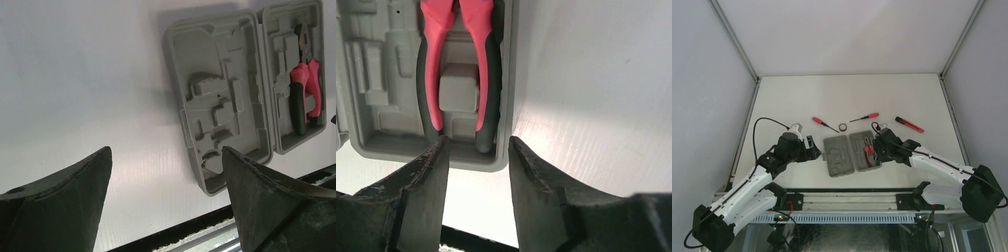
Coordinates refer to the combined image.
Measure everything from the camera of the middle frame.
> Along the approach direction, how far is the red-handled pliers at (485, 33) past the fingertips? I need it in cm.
5.0
